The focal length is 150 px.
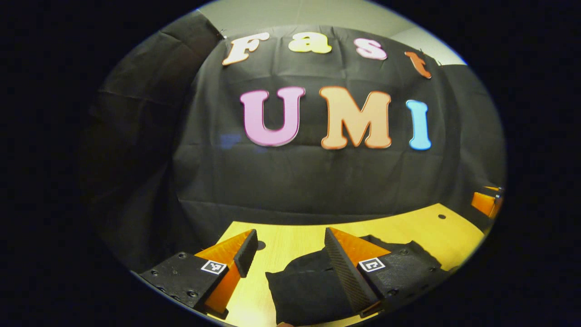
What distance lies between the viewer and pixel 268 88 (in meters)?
0.56

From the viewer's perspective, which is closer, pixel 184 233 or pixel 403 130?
pixel 403 130

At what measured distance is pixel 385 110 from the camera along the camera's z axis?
0.49 meters

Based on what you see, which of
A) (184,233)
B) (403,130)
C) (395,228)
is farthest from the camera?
(184,233)

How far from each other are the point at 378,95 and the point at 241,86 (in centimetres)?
63.8

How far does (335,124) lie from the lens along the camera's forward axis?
1.770 feet

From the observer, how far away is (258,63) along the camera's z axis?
54.7 cm

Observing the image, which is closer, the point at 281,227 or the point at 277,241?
the point at 277,241

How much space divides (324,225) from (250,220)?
369 millimetres

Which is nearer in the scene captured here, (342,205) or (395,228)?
(395,228)

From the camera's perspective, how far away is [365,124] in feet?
1.71

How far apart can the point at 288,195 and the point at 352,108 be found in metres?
0.51

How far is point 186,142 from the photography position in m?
0.61

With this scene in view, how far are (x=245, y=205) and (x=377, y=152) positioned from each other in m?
0.67

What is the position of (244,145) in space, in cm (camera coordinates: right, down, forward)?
(-20.1, -9.8, 60.9)

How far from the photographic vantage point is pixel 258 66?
1.803 feet

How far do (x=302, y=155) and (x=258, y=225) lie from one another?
1.177ft

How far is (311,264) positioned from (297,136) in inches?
20.14

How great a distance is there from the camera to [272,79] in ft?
1.80

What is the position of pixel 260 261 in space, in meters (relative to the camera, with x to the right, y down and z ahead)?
(-0.080, 0.291, 0.295)

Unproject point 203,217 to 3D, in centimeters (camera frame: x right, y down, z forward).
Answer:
(-48.2, 32.7, 64.1)

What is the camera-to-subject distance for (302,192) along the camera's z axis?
24.13 inches

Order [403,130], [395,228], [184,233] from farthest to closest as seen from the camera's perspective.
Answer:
[184,233], [403,130], [395,228]
